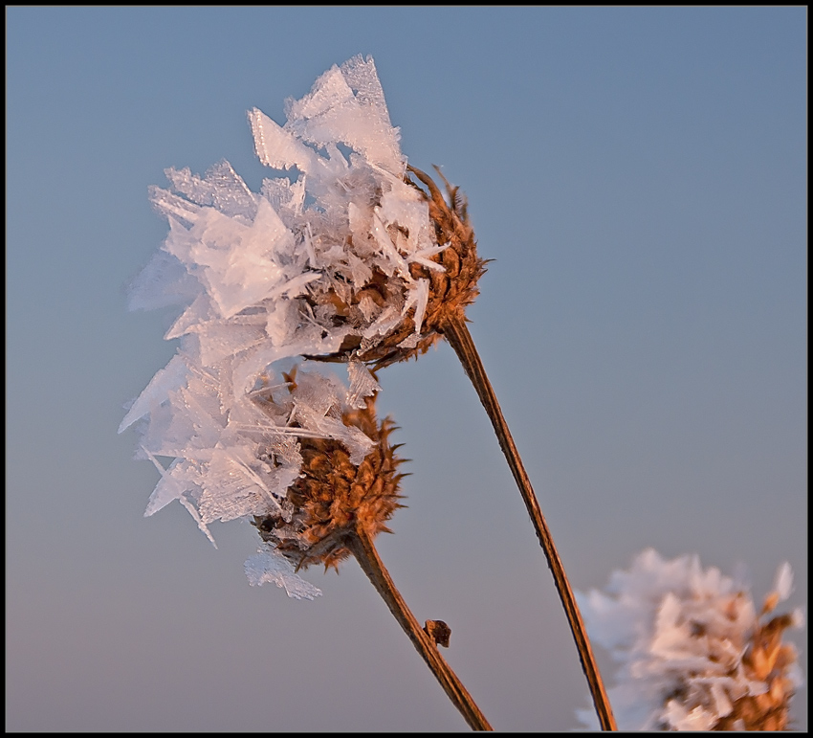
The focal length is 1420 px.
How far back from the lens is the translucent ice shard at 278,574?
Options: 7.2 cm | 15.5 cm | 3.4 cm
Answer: 15.5 cm
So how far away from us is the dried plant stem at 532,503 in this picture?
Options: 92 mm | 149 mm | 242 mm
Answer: 149 mm
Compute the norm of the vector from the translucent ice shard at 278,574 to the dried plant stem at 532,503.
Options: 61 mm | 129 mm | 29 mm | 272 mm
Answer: 29 mm
